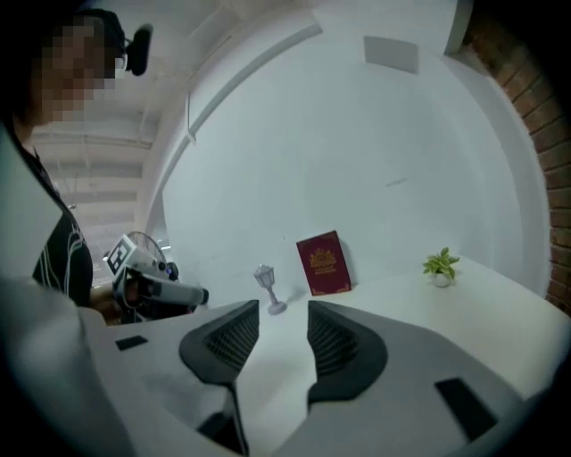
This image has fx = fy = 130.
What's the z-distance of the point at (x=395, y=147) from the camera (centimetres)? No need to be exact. 34 cm
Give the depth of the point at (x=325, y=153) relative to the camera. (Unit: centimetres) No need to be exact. 46 cm
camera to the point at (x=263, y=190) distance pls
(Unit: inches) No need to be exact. 24 in
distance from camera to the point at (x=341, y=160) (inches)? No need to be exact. 17 in
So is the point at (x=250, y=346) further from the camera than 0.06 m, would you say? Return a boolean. true
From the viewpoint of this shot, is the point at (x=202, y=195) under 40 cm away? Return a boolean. false
